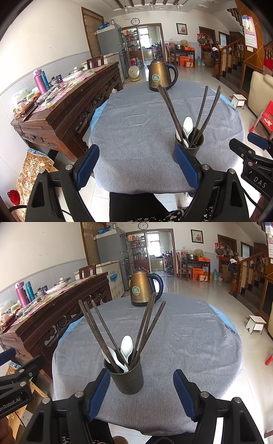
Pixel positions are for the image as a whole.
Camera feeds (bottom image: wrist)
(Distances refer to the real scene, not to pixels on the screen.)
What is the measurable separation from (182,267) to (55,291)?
4.43m

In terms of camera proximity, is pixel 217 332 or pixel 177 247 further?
pixel 177 247

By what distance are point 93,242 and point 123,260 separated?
980 millimetres

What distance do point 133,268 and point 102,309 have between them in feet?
11.90

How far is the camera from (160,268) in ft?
15.18

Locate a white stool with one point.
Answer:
(256, 324)

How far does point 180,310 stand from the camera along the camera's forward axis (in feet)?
2.01

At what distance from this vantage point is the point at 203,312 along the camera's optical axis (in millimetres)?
570

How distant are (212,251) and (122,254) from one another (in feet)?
11.66

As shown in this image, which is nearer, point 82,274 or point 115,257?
point 82,274

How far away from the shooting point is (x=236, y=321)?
1455 mm

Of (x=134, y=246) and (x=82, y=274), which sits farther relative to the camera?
(x=134, y=246)

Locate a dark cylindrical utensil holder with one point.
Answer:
[127,381]

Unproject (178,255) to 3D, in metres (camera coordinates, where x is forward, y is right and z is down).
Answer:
(3.621, 1.512, -2.897)

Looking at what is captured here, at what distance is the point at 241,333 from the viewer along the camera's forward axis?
1227 mm

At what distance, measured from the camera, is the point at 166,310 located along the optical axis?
63.2 cm

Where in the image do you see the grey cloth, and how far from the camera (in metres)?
(188, 337), 0.431 metres

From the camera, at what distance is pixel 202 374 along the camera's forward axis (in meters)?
0.29

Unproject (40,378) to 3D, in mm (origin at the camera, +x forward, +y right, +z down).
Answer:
(1093, -1223, 547)

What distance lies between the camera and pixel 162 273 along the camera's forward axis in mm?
4535
